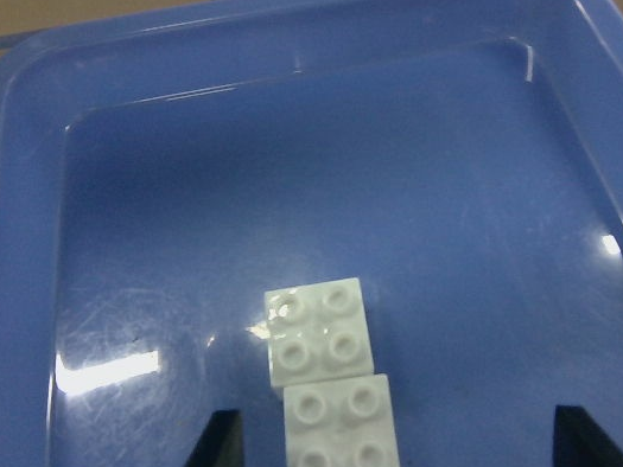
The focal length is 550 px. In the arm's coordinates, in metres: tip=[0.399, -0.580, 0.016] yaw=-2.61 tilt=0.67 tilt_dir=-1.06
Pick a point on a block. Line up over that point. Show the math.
Block: pixel (337, 421)
Where the gripper would land: (396, 428)
Offset right in the image ≈ -0.017 m
Offset up in the image ≈ 0.002 m
Image right, in the arm's axes = (cos(yaw), sin(yaw)) = (cos(-2.61), sin(-2.61)) = (-0.862, -0.507)
Image up, in the arm's axes = (-sin(yaw), cos(yaw)) = (0.507, -0.862)
Move = offset right · image right + offset up · image up = -0.017 · (-0.862, -0.507) + 0.002 · (0.507, -0.862) = (0.016, 0.007) m
New position = tip + move = (0.399, -0.580) + (0.016, 0.007) = (0.415, -0.573) m
Distance to move = √(0.016² + 0.007²) = 0.017 m
Already lined up (within 0.02 m)? 0.017 < 0.02, so yes
